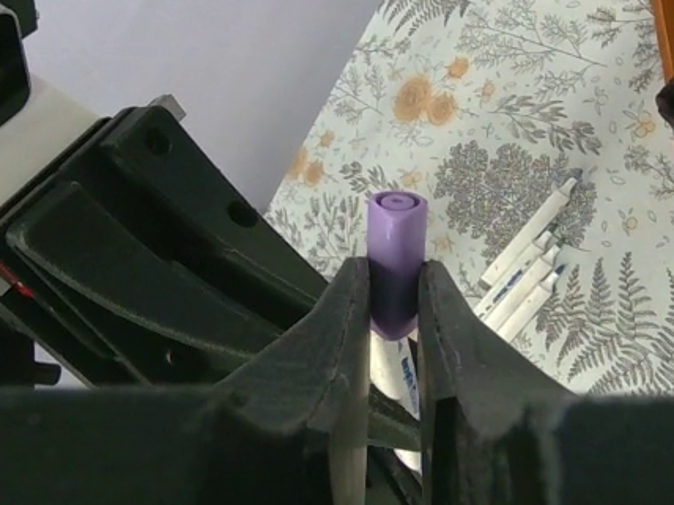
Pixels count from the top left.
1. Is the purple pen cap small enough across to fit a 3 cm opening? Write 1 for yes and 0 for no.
1
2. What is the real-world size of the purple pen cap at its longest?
around 3.2 cm
